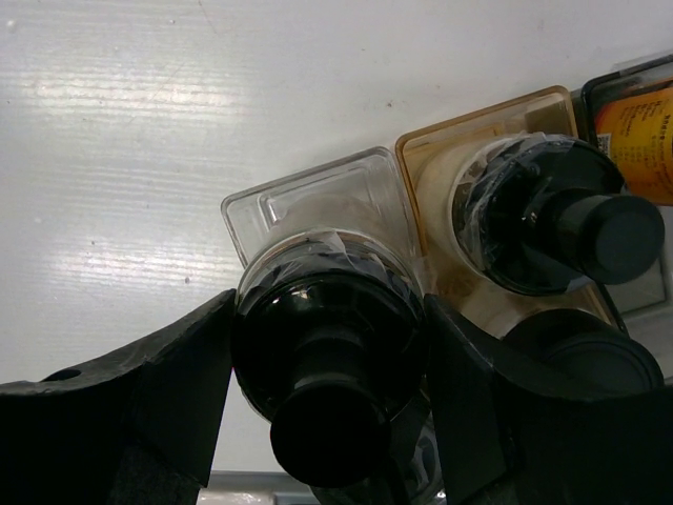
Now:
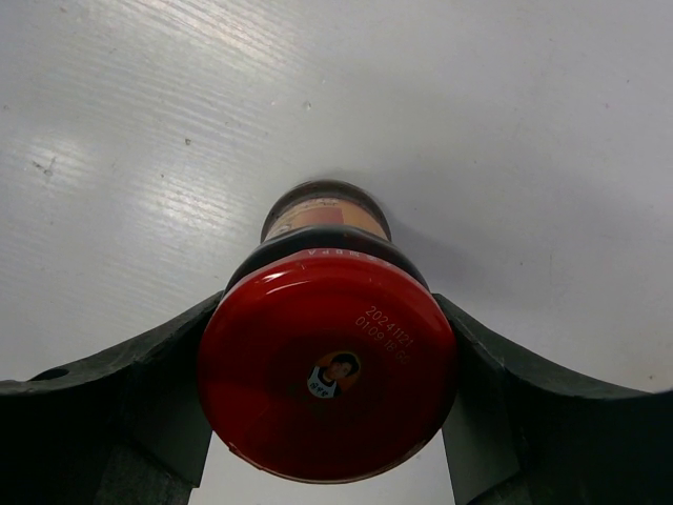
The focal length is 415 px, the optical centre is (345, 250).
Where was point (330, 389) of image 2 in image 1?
moved
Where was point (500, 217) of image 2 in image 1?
out of view
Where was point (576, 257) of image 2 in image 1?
out of view
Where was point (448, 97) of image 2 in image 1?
out of view
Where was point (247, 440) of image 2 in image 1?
moved
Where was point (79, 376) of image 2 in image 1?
on the gripper
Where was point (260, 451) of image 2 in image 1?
moved
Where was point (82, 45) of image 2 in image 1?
out of view
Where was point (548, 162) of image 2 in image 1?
out of view
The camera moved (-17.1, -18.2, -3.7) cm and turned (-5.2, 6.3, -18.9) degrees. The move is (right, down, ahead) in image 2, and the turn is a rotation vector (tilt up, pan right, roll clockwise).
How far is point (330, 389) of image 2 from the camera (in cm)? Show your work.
Match in image 1: it moved, so can't triangulate
Depth by eye ≈ 10.2 cm
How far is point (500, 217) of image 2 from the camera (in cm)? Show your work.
Match in image 1: out of view, so can't triangulate
Depth by eye ≈ 22.7 cm
